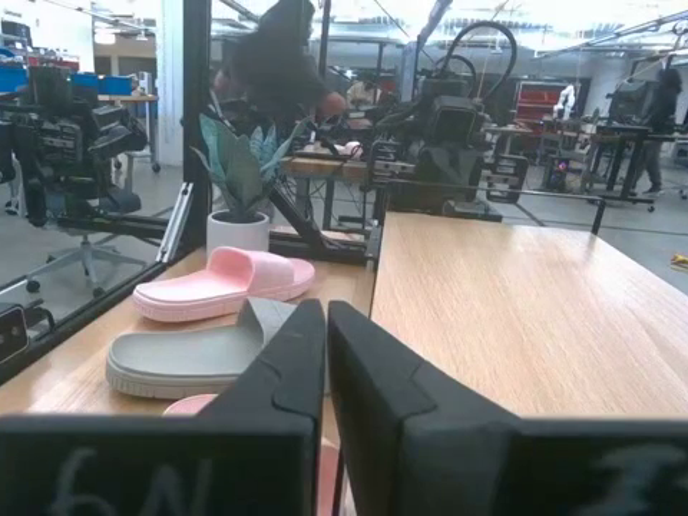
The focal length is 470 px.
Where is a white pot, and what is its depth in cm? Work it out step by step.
Pixel: (228, 235)
Edge pixels: (207, 233), (268, 233)
Apparent span = 268 - 207 = 61 px
Actual span ≈ 9.6 cm
Distance from the camera = focal length · actual span / apparent span = 470 · 9.6 / 61 = 74.0 cm
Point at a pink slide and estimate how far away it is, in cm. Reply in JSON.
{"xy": [205, 294], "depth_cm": 55.9}
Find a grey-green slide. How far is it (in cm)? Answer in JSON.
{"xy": [174, 364], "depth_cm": 42.0}
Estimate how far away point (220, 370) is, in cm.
41.7
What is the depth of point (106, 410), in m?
0.393
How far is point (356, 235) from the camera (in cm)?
89.5
